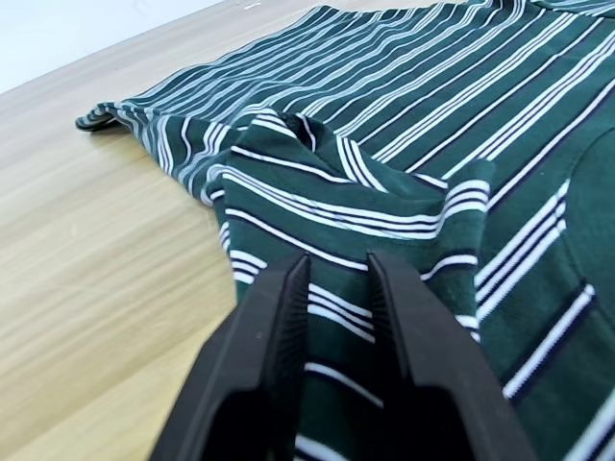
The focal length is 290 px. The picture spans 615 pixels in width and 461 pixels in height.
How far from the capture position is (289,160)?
0.463 ft

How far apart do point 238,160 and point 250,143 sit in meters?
0.01

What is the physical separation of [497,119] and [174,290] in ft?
0.62

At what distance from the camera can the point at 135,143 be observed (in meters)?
0.23

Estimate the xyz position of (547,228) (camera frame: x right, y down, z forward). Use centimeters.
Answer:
(8.8, -0.6, 11.0)

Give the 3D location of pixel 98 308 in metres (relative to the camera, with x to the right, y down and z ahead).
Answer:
(-0.100, 0.030, 0.135)

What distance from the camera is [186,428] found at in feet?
0.16

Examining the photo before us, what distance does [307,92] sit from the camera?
8.20 inches

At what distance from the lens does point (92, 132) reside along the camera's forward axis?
0.27m

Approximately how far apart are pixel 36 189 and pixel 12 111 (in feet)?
0.86

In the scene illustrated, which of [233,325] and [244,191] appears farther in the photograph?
[244,191]

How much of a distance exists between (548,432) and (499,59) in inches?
9.16

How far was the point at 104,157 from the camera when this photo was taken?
0.23 meters

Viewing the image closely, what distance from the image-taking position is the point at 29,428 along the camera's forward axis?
0.10 metres

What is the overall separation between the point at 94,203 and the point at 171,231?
0.08 metres

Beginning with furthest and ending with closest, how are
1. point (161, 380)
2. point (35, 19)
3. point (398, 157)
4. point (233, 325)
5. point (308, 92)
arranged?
point (35, 19)
point (308, 92)
point (398, 157)
point (161, 380)
point (233, 325)

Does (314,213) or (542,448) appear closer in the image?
(542,448)

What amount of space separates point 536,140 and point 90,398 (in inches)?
8.80

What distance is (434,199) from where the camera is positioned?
122 mm

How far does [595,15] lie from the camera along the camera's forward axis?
0.22 m

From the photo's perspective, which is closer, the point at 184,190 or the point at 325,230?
the point at 325,230

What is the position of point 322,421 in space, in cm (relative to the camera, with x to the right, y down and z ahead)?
(0.2, 4.9, 8.1)

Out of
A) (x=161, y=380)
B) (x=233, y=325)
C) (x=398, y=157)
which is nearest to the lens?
(x=233, y=325)
